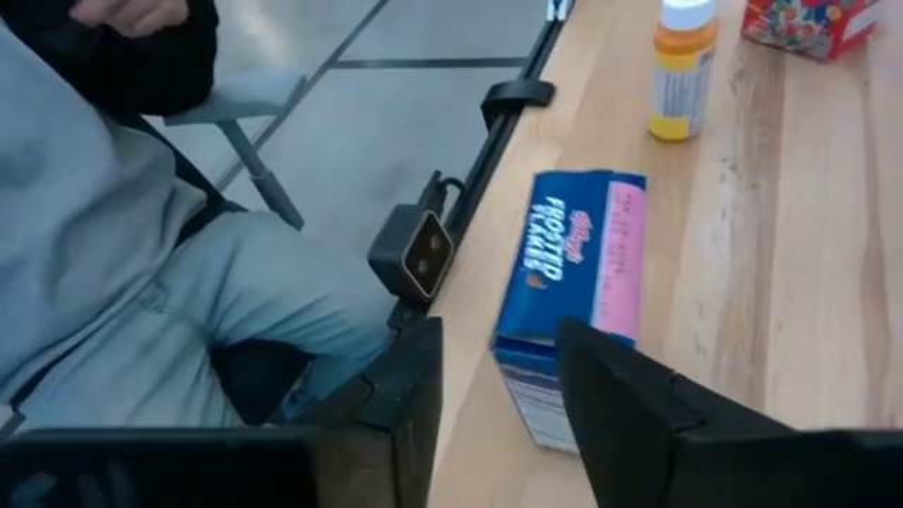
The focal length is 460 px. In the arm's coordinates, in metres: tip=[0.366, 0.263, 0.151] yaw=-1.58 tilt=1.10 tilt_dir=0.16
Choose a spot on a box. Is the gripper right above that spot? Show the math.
Box: pixel (573, 305)
Where the gripper would land: (574, 489)
Gap right in the picture: about 0.018 m
Gap up in the picture: about 0.016 m
Picture right, in the arm's axes = (cos(yaw), sin(yaw)) = (cos(-1.58), sin(-1.58)) = (-0.009, -1.000)
Picture up, in the arm's axes = (-sin(yaw), cos(yaw)) = (1.000, -0.009)
Move = gap right * picture right + gap up * picture up = 0.018 * (-0.009, -1.000) + 0.016 * (1.000, -0.009) = (0.016, -0.018) m
Target = tip + move = (0.366, 0.263) + (0.016, -0.018) = (0.382, 0.245) m
Length of the move = sqrt(0.016^2 + (-0.018)^2) = 0.024 m
Lined up (within 0.02 m)? 0.024 >= 0.02, so no
